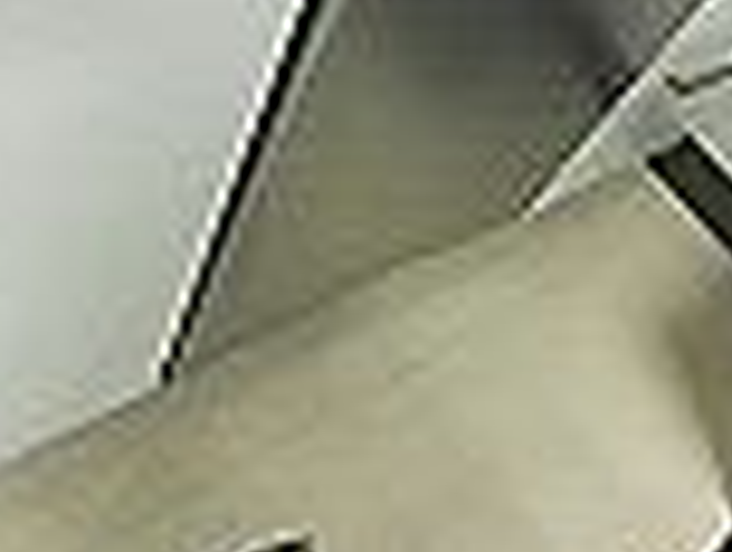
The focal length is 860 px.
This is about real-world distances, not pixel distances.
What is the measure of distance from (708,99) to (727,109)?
3.9 centimetres

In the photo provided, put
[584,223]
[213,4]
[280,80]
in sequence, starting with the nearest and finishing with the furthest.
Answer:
[213,4], [280,80], [584,223]

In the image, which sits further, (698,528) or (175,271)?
(698,528)

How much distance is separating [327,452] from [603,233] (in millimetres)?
705

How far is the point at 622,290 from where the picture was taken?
4.783 feet

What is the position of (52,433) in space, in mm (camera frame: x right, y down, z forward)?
(-306, 153, 888)

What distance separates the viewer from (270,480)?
104.8 centimetres

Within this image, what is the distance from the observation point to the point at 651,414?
1320 millimetres

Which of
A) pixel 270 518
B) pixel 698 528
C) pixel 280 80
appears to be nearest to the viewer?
pixel 280 80

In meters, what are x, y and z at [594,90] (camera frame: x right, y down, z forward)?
(0.276, -0.225, 1.014)

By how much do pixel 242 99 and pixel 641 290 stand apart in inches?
41.76

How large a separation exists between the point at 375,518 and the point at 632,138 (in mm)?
706

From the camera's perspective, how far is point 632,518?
47.27 inches

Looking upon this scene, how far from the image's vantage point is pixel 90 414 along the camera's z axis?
912 mm

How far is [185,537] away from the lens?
98.1 cm

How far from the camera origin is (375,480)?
109.5 centimetres

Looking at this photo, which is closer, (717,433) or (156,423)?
(156,423)

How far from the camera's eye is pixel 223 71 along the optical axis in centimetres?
55.1

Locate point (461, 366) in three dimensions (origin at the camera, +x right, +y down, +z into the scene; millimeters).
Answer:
(138, 128, 1240)

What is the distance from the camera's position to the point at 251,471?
1.047 meters

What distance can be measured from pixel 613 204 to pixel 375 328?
2.004ft

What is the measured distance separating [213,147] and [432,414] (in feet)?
2.131

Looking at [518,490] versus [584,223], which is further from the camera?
[584,223]
